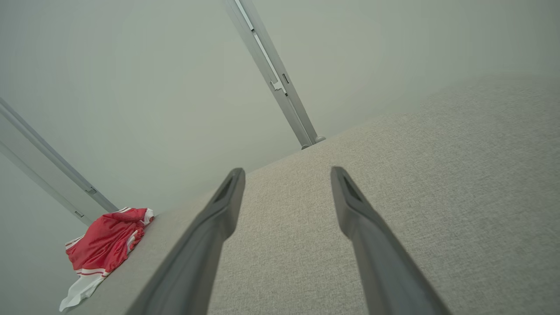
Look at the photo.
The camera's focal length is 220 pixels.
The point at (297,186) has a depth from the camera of 379 millimeters.
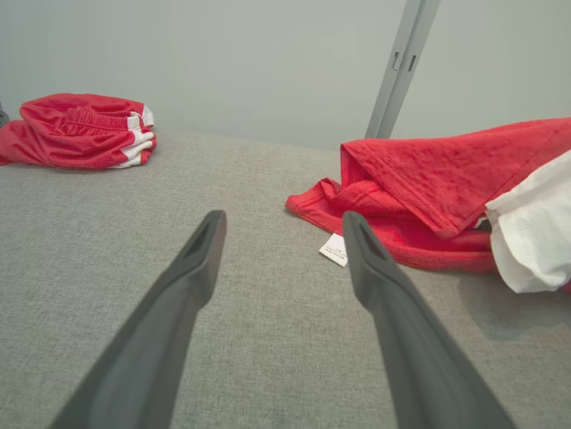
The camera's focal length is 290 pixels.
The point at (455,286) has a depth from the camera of 253 millimeters.
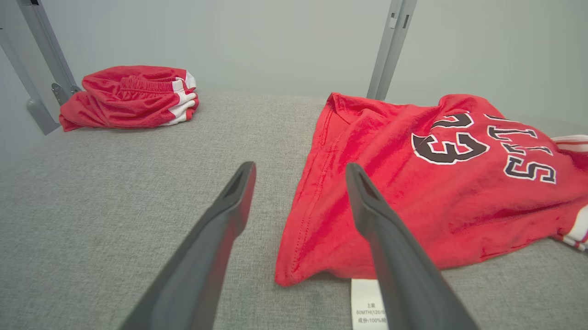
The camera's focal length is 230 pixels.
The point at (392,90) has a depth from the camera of 745 millimeters.
